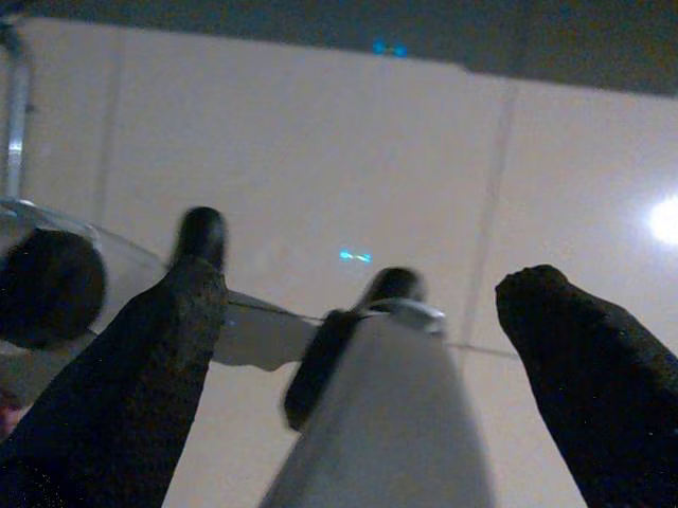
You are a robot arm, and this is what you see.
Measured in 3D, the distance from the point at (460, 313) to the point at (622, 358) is 53.2 cm.
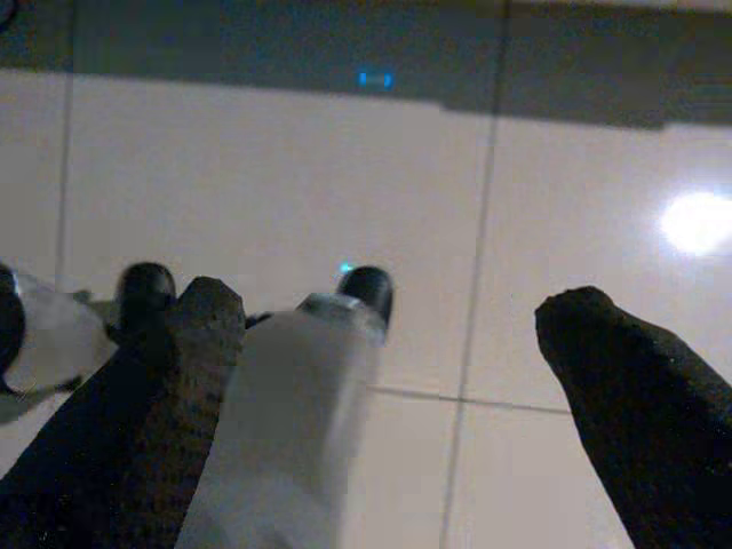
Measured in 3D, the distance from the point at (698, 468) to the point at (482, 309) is 55.1 cm.
